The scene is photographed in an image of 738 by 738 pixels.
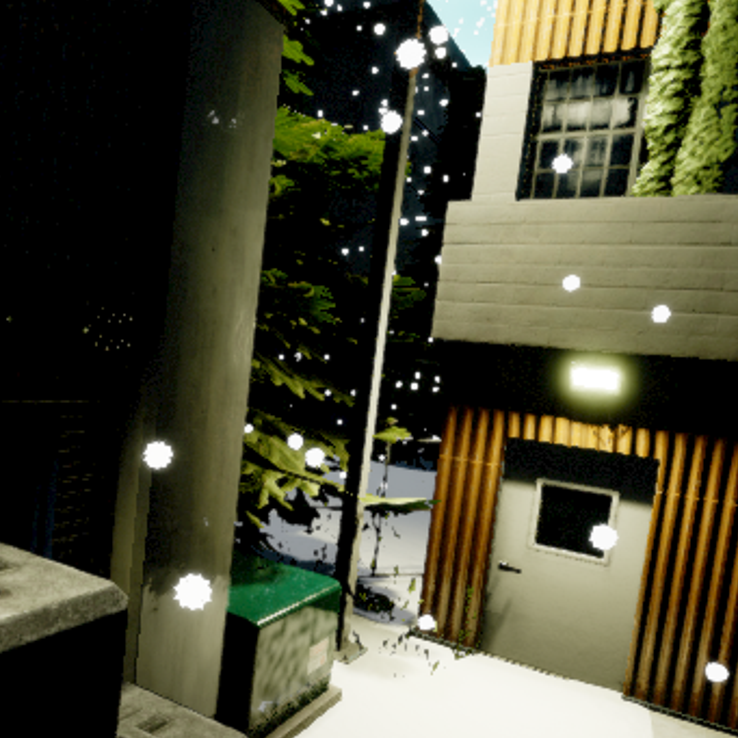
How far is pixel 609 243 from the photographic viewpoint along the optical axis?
7.39 m

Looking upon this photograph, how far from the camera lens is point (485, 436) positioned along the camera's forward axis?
7.96 metres

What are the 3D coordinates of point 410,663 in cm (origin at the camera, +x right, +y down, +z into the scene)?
(40, 306, 702)

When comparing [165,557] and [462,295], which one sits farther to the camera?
[462,295]

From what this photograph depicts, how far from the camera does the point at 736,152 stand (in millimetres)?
7322

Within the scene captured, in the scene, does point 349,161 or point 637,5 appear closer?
point 349,161

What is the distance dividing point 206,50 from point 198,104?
1.00 feet

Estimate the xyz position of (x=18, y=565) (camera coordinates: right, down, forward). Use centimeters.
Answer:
(-129, 73, 235)

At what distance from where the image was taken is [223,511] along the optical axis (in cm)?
449

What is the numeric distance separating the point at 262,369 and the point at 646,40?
5091 millimetres

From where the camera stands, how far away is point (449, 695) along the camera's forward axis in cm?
642

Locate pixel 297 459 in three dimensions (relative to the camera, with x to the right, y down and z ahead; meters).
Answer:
(-0.82, 1.03, 7.54)

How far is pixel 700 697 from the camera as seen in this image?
275 inches

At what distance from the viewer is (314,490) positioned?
664 centimetres

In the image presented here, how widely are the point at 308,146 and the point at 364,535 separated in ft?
27.0

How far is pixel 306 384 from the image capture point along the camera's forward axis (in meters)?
8.06

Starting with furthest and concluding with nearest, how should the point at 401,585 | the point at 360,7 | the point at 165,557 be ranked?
the point at 360,7 → the point at 401,585 → the point at 165,557

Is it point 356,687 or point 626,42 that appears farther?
point 626,42

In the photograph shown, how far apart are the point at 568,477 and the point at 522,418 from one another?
0.78 meters

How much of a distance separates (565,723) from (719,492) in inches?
104

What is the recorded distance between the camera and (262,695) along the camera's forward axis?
4865 mm

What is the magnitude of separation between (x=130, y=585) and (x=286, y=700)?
2116 mm

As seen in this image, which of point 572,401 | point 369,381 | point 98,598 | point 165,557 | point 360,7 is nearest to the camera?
point 98,598
